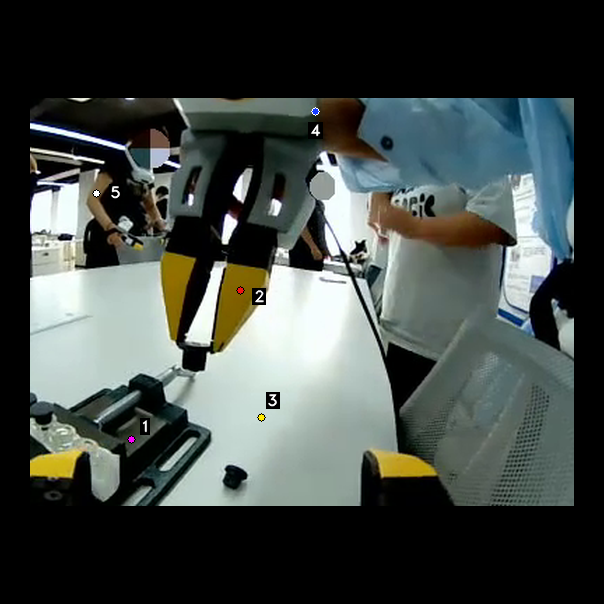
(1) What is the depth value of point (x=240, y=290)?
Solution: Around 14.1 cm.
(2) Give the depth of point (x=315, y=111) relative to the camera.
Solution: Around 13.6 cm.
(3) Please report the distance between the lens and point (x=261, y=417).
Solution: Around 28.5 cm.
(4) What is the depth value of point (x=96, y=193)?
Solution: Around 125.5 cm.
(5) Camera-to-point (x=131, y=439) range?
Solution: Around 17.5 cm.
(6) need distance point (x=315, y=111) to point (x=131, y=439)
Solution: Around 25.0 cm.
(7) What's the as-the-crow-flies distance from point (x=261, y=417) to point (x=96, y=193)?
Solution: Around 161.5 cm.
